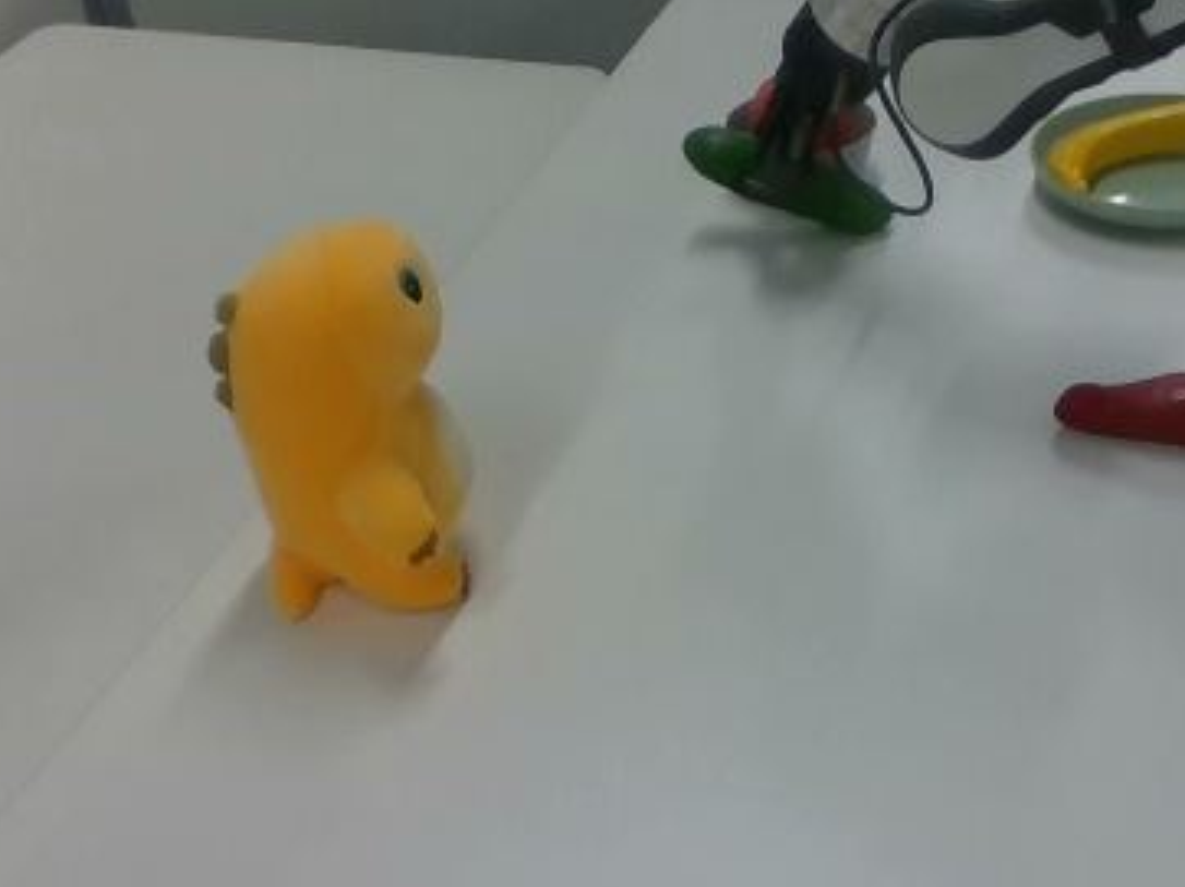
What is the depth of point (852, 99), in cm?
136.3
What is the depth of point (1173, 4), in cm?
107.7
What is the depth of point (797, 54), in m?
1.35
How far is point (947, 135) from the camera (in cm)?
118.9
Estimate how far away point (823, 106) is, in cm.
136.6
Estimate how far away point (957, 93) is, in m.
1.17
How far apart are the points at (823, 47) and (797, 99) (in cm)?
5.7
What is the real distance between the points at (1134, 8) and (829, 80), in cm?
28.9
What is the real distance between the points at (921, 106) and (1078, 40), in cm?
10.5
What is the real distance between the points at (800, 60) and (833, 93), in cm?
3.1
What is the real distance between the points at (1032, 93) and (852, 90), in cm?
22.0
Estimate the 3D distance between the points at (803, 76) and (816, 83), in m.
0.01
